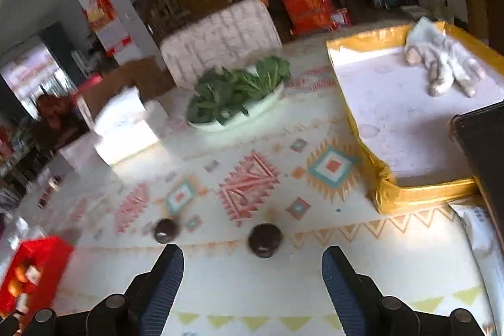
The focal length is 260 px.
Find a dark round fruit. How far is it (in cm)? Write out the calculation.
Pixel: (265, 240)
Opposite edges: (254, 254), (274, 225)
Apparent size = sqrt((274 - 254)^2 + (254 - 225)^2) = 35 px
Real size ≈ 2.8 cm
Depth = focal length * real size / apparent size = 260 * 2.8 / 35 = 20.8 cm
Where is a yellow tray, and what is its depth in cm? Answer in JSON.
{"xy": [422, 192], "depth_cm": 15.6}
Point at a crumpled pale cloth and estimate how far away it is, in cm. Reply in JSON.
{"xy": [442, 62], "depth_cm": 24.8}
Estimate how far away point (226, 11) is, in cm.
76.2
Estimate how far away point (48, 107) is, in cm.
279.1
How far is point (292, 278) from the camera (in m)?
0.192
